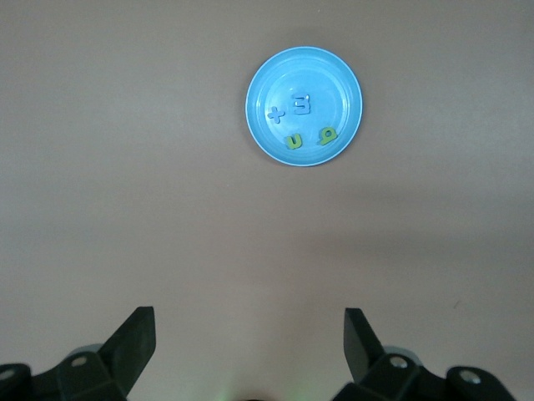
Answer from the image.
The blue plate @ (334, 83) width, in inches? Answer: 7.9
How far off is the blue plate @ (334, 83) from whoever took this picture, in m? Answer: 0.558
